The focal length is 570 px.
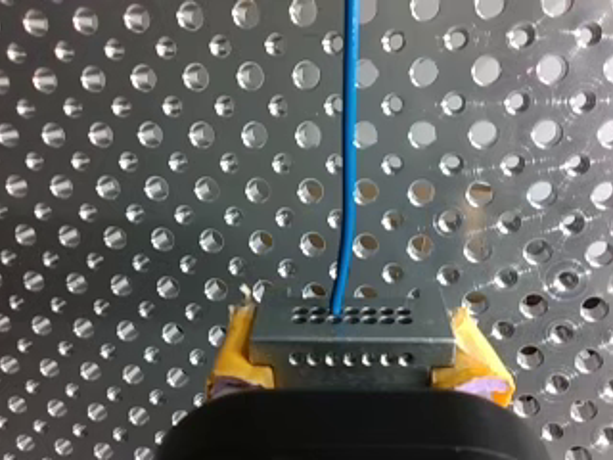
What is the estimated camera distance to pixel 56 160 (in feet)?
0.759

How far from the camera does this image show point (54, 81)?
22.4 cm

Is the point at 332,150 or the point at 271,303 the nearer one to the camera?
the point at 271,303

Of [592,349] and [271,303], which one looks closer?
[271,303]

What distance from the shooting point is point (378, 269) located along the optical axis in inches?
8.32

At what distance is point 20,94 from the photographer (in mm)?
228

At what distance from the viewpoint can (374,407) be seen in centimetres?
7.9

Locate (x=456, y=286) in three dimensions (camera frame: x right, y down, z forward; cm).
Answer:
(5.5, 2.0, 20.6)

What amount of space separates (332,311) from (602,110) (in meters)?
0.119

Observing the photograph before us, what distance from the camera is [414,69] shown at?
0.191 meters

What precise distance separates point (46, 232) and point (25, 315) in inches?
1.60

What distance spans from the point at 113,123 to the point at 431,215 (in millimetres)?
122

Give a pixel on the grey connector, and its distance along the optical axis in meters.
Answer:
(353, 324), 0.117 meters

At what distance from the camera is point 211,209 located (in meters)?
0.221

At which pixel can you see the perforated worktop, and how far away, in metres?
(79, 192), 0.233 metres

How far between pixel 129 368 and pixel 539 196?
0.179 m

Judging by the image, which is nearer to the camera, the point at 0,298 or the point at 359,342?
the point at 359,342

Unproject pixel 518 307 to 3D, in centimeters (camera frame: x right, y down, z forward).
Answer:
(7.6, 2.8, 20.3)

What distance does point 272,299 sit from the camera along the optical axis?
13.0cm
